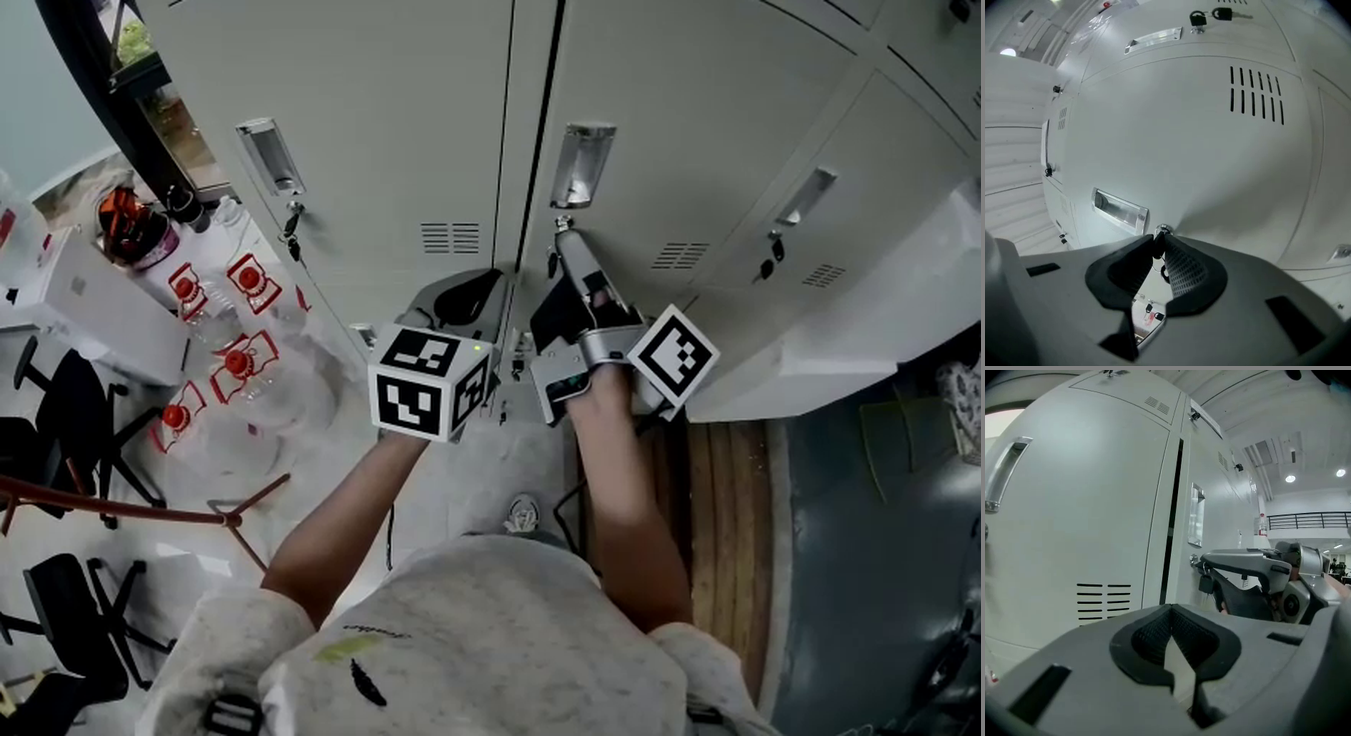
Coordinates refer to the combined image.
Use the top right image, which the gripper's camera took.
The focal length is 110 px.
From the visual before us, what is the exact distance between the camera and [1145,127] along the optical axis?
0.414 feet

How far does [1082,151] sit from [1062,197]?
234 mm

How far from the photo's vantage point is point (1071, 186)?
22.5 centimetres

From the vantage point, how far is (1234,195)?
0.345 feet

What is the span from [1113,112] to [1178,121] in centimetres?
10.9

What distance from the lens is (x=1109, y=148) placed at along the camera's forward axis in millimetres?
153

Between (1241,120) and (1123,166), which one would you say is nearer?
(1241,120)

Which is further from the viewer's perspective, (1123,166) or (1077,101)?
(1077,101)

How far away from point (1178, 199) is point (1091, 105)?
0.24 meters

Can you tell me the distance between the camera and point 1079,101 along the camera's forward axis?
0.555ft

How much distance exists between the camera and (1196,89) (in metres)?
0.10

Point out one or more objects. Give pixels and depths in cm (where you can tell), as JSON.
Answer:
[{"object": "handle", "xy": [1119, 207], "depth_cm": 15.7}, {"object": "key", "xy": [1159, 249]}, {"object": "locker door", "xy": [1215, 179], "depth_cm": 11.0}]

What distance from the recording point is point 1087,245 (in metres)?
0.26

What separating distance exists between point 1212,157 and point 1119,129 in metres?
0.13

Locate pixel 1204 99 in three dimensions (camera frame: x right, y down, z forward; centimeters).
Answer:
(4.0, -9.0, 9.8)

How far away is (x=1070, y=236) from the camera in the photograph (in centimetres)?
32.1

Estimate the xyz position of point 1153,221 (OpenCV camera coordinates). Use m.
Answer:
(-0.020, 0.053, 0.142)

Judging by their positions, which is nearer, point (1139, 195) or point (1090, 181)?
point (1139, 195)
